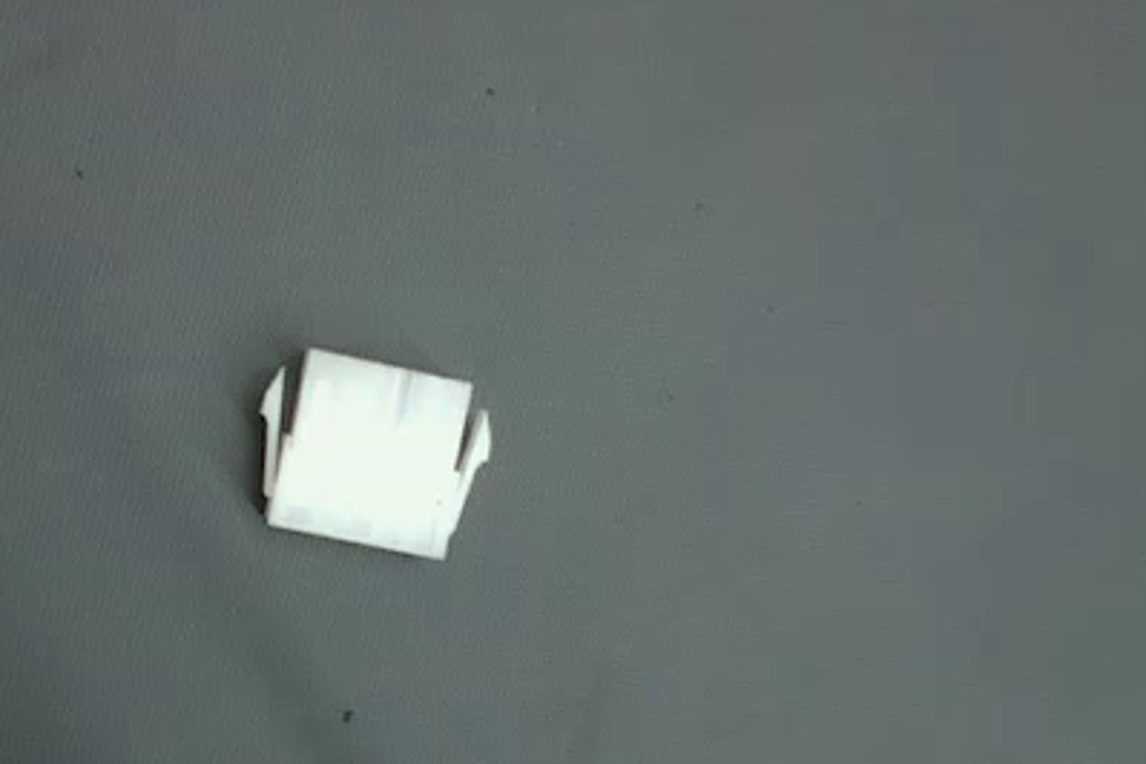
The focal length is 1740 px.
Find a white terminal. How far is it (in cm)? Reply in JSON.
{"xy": [374, 455], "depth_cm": 23.3}
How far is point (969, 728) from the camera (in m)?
0.257
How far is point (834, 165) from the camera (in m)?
0.246
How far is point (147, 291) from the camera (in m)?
0.238
